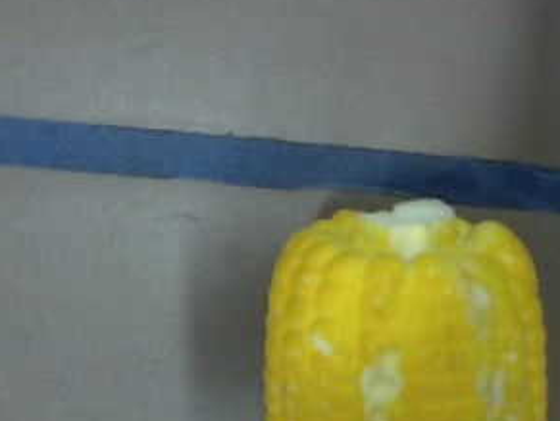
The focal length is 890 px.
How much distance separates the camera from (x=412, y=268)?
14.4cm

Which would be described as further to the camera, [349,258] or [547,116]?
[547,116]

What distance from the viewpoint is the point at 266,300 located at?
0.191 metres

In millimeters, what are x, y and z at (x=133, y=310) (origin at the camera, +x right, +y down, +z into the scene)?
(-31, 21, 195)

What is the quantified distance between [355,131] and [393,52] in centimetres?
1.8

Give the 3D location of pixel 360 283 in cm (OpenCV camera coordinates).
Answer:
(1.3, 1.2, 14.5)

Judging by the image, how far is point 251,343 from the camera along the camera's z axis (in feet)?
0.634

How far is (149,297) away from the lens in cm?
19.4

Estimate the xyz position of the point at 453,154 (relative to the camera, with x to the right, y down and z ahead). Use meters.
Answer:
(0.036, -0.012, 0.181)

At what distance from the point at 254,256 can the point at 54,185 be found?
0.044m

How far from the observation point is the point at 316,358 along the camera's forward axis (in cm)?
14.6

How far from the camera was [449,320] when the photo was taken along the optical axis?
140 mm

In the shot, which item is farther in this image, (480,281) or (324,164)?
(324,164)

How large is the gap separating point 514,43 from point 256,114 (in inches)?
2.13

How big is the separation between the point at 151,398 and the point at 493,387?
3.33 inches

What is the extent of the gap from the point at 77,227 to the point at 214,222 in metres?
0.029

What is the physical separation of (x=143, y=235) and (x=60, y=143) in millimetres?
25

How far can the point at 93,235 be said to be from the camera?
192 mm

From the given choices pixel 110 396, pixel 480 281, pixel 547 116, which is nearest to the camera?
pixel 480 281

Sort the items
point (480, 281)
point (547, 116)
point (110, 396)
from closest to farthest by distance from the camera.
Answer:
point (480, 281) → point (547, 116) → point (110, 396)

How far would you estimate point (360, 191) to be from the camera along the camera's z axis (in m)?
0.184

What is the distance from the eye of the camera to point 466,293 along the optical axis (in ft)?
0.466

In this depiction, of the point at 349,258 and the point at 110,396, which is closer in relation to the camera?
the point at 349,258
